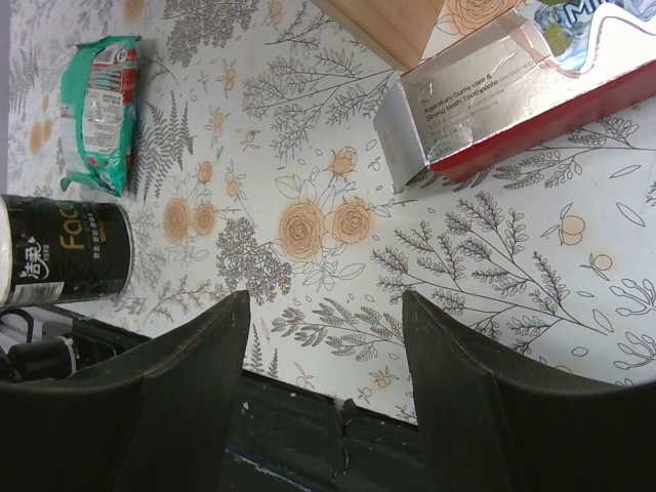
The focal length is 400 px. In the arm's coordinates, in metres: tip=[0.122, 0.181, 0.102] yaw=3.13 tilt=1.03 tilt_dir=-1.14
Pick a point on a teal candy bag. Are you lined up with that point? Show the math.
Teal candy bag: at (98, 81)
Where the gripper would land if lowered vertically: (425, 286)
Offset right in the image ≈ -0.306 m
Offset up in the image ≈ 0.181 m
Image right, in the arm's axes = (cos(yaw), sin(yaw)) = (cos(3.13), sin(3.13)) = (-1.000, 0.012)
Image up, in the arm's axes = (-sin(yaw), cos(yaw)) = (-0.012, -1.000)
Move = offset right × image right + offset up × image up = -0.306 × (-1.000, 0.012) + 0.181 × (-0.012, -1.000) = (0.304, -0.185) m
Goal = tip + move = (0.122, 0.181) + (0.304, -0.185) = (0.426, -0.004) m
Distance to move = √(0.304² + (-0.185)²) = 0.356 m
Lined up (within 0.02 m)? 0.356 ≥ 0.02, so no
